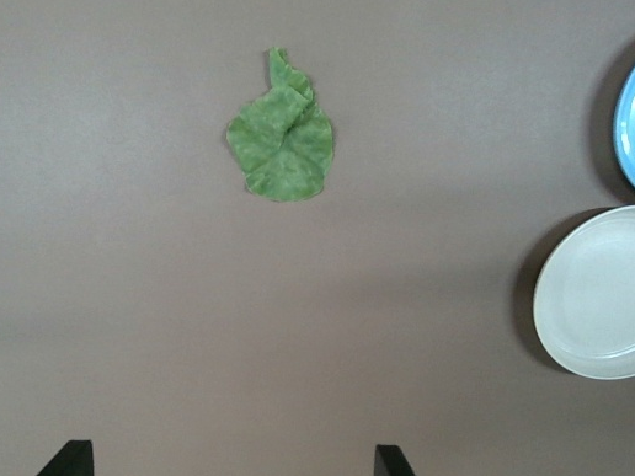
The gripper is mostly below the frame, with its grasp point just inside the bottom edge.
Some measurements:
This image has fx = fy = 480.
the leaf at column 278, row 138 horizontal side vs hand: right
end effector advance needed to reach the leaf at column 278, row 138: 34.3cm
